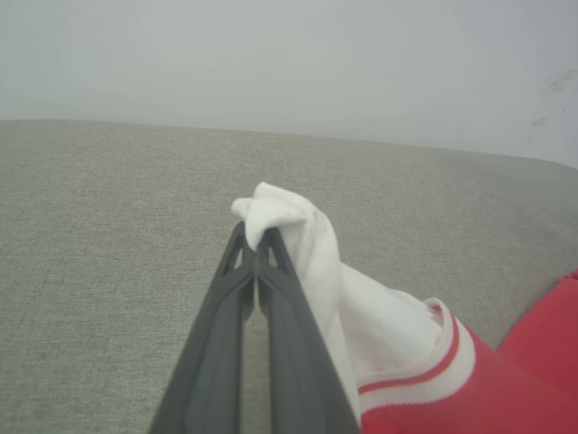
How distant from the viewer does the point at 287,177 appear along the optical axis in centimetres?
33.7

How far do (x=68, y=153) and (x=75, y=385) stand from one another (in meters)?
0.264

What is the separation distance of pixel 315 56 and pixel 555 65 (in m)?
0.536

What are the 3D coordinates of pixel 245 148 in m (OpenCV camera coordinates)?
(-0.058, -0.091, 0.387)

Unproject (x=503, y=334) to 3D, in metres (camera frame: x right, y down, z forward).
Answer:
(0.163, 0.089, 0.233)

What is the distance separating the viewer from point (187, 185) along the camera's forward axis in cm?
29.8

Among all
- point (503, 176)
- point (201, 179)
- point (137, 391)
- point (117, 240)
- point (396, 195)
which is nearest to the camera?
point (137, 391)

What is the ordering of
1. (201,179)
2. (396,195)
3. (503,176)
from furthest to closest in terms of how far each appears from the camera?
(503,176) > (396,195) > (201,179)

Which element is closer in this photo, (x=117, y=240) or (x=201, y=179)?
(x=117, y=240)

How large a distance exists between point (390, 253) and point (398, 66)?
473mm

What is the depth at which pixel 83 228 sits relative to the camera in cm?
23.0

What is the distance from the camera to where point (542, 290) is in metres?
0.272

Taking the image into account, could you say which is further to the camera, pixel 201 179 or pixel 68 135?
pixel 68 135

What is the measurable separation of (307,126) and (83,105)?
0.450 m

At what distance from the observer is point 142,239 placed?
23.3 cm

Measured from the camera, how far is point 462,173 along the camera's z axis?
42.1cm

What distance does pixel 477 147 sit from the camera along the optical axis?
0.744m

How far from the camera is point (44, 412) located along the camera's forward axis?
14.1 cm

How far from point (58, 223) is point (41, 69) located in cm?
45.3

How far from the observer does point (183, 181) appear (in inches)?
11.88

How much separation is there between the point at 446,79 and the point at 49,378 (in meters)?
0.756

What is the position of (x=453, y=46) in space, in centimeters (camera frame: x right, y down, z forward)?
(32.2, -33.4, 57.9)
